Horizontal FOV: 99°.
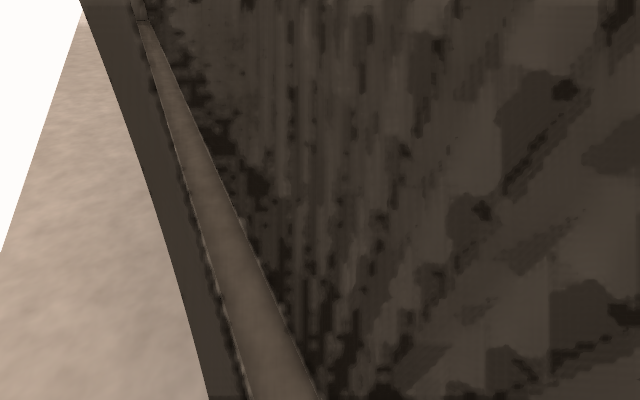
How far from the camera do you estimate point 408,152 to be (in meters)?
0.11

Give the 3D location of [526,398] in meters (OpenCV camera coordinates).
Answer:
(0.067, 0.065, 0.090)

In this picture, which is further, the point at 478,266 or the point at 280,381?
the point at 280,381

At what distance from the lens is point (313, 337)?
309mm

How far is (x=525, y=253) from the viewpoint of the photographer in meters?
0.08

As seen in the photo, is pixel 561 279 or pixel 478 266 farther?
pixel 478 266

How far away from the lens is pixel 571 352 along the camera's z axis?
74 mm

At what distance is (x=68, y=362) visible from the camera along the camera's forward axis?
1.199 feet

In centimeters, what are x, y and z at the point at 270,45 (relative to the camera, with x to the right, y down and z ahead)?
(-3.5, -10.9, 19.5)

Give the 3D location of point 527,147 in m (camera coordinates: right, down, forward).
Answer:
(0.052, -0.013, 0.070)

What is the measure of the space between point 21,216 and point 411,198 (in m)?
0.75

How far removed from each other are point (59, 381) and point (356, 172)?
471mm

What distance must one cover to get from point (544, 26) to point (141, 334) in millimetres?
510

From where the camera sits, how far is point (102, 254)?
492mm

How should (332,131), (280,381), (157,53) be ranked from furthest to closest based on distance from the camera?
(157,53) → (280,381) → (332,131)

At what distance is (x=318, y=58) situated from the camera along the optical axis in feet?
0.47

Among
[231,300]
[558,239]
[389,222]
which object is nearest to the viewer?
[558,239]

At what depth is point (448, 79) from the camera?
0.276ft

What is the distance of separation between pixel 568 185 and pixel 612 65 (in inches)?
0.99

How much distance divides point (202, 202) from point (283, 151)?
0.44 meters

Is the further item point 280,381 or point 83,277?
point 83,277

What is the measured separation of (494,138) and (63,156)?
928mm

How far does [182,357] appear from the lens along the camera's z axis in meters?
0.38
